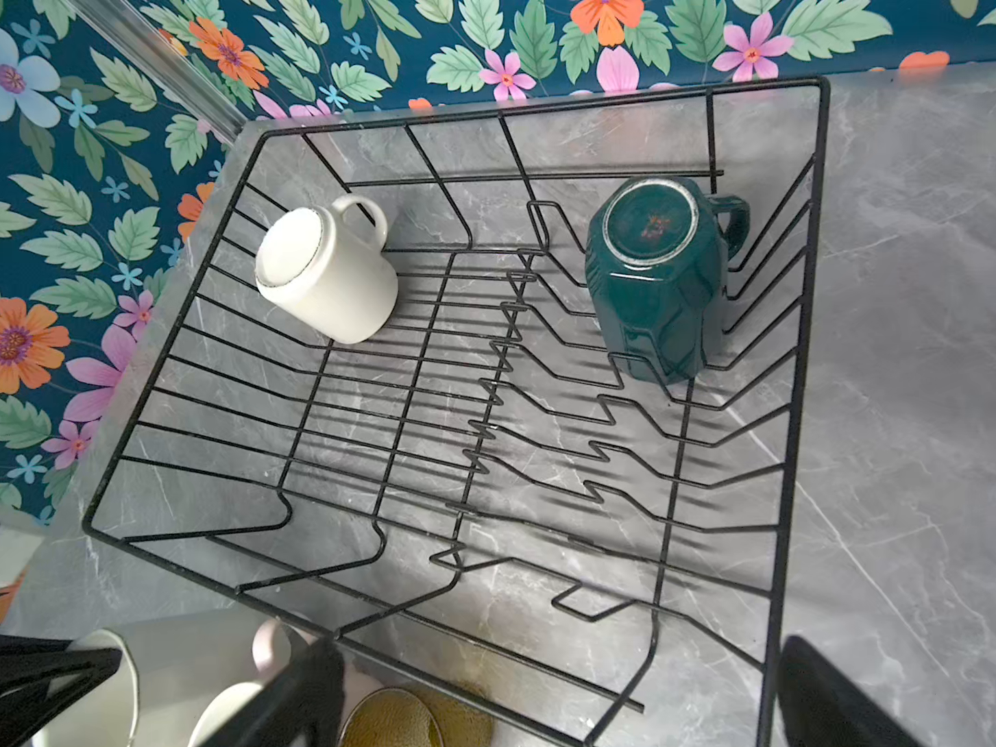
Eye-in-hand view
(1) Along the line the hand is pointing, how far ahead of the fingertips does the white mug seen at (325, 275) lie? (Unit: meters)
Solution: 0.291m
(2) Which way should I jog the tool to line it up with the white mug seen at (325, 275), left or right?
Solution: left
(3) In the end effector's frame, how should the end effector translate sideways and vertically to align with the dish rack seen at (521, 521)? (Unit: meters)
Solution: left 0.019m, down 0.134m
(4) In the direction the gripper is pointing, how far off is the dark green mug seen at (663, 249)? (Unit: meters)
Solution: 0.166m
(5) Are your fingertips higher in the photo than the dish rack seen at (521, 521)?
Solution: no
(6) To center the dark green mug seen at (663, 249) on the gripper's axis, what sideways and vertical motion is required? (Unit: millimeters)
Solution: right 55mm, up 49mm
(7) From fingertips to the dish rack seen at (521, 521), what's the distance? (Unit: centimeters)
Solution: 24.2cm
